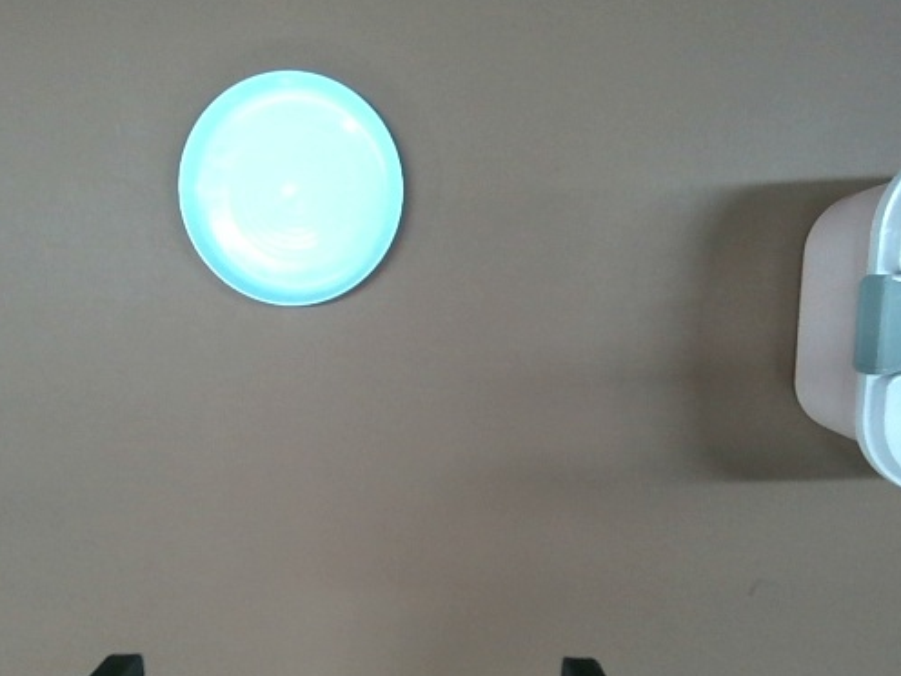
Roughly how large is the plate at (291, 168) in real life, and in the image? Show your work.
Physical span ≈ 18.4 cm
Edge pixels: (290, 71), (290, 304)
Apparent span = 304 - 71 = 233 px
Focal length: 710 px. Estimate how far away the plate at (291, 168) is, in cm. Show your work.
Distance from the camera = focal length × physical span / apparent span = 710 × 18.4 / 233 = 56.1 cm
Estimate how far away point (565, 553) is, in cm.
64.9
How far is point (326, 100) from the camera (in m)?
0.568
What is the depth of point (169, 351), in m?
0.619
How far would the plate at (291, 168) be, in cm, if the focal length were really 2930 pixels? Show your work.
Distance from the camera = focal length × physical span / apparent span = 2930 × 18.4 / 233 = 231.4 cm
